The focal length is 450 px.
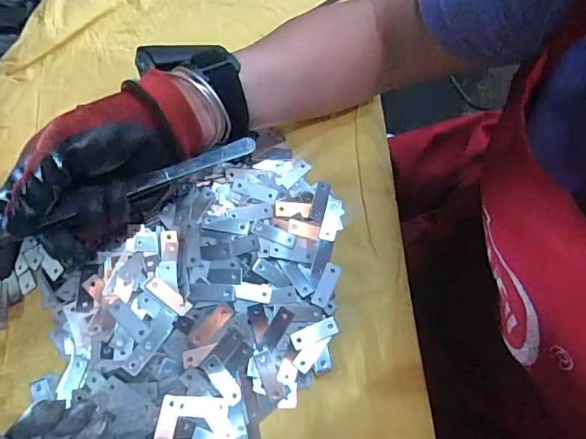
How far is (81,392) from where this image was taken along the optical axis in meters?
0.301

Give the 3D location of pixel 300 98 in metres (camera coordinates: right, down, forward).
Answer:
(0.006, -0.096, 0.358)

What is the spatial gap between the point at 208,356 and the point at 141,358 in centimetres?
4.5

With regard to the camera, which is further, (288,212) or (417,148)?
(417,148)

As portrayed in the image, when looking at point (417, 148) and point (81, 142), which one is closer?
point (81, 142)

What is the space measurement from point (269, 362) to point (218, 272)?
7.4cm

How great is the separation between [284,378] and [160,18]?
34.2 centimetres

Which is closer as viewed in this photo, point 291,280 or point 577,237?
point 577,237

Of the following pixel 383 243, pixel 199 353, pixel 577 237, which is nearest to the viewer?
pixel 577 237

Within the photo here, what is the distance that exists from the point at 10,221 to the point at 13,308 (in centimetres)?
8.7

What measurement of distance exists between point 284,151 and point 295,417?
0.694 ft

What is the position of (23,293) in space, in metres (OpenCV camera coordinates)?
(-0.200, 0.055, 0.337)

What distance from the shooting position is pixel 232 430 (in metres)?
0.305

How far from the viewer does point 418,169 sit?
50.5cm

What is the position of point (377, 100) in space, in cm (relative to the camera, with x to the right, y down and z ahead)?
(7.8, -11.0, 41.8)

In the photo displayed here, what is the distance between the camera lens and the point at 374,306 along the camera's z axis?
0.336 meters

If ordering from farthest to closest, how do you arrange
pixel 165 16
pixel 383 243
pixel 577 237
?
pixel 165 16, pixel 383 243, pixel 577 237

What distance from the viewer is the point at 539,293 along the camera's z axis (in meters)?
0.267

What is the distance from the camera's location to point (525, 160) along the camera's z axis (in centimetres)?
25.2

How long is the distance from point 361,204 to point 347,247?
0.039 meters

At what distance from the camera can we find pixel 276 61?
33.8 cm

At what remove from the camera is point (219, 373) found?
1.031 ft

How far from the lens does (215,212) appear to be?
354 millimetres
